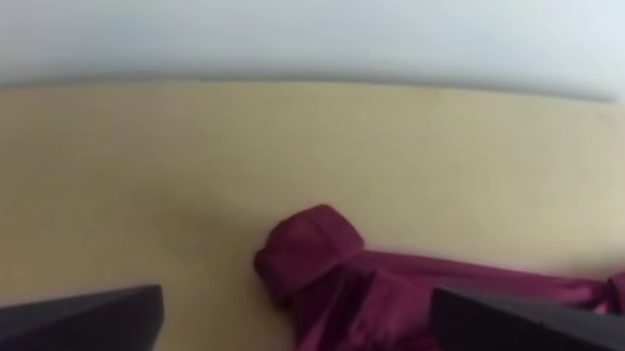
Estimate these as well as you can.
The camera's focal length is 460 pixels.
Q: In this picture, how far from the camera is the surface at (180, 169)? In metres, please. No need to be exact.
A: About 0.42 metres
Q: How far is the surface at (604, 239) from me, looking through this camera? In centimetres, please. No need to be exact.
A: About 43 centimetres
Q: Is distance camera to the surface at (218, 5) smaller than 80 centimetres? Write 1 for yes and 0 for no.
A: 1
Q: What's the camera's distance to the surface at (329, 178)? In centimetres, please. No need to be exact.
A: About 44 centimetres
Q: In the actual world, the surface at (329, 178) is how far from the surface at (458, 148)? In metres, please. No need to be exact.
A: About 0.16 metres
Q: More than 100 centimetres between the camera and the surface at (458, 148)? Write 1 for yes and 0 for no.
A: 0
